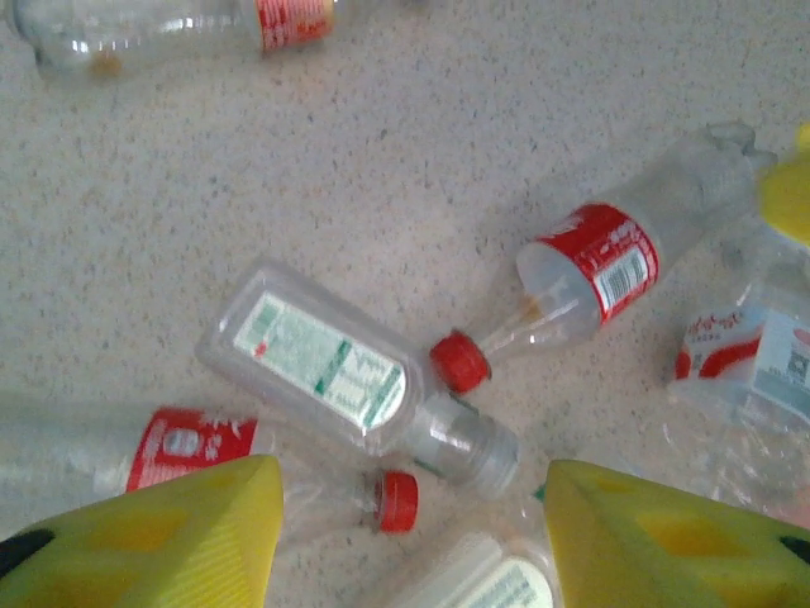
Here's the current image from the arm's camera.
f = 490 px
The TCP must translate sideways to align with the green label located at x=358, y=383, by 2.4 centimetres left.
The forward distance from the fingertips along the tool axis to the green label located at x=358, y=383 is 11.1 centimetres.
